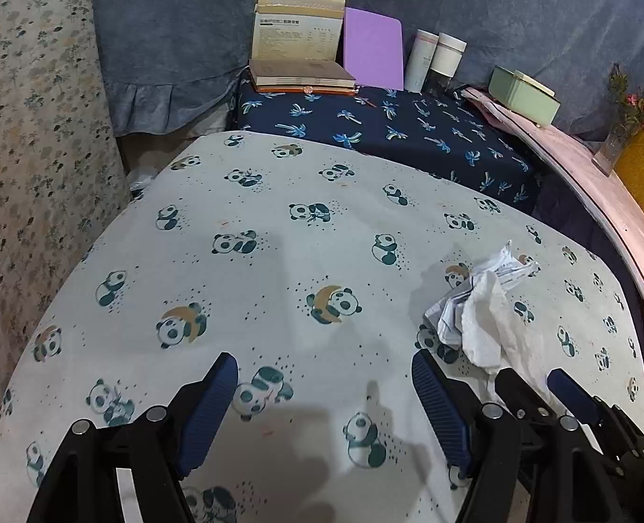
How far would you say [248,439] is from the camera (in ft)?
0.422

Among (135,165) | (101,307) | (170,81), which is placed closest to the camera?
(101,307)

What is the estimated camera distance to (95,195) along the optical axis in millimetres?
429

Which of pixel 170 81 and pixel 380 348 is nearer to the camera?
pixel 380 348

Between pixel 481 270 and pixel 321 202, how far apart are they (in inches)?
5.85

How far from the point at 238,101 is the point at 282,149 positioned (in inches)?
12.25

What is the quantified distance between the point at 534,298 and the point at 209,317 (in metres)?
0.278

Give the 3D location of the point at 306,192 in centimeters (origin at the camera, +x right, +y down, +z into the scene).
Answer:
(-1.4, -6.5, 26.7)

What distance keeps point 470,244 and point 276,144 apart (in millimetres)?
240

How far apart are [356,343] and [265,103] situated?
453mm

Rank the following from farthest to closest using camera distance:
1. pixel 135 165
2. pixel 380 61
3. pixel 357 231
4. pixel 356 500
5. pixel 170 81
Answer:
pixel 135 165 → pixel 380 61 → pixel 170 81 → pixel 357 231 → pixel 356 500

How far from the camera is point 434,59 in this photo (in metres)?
0.614

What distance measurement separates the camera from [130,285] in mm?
177

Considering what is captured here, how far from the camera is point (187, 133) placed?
63.3cm

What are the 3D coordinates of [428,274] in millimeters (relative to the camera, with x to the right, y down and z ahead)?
(84, 10, 220)

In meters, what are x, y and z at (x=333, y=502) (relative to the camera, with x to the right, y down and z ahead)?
(0.006, 0.123, 0.112)

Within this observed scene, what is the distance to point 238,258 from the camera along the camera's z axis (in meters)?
0.206

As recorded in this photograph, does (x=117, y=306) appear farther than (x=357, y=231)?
No

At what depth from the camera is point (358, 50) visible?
571 mm

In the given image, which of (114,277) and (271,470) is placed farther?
(114,277)

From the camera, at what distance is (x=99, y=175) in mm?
430

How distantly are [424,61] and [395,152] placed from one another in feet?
1.451

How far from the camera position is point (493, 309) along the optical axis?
153mm
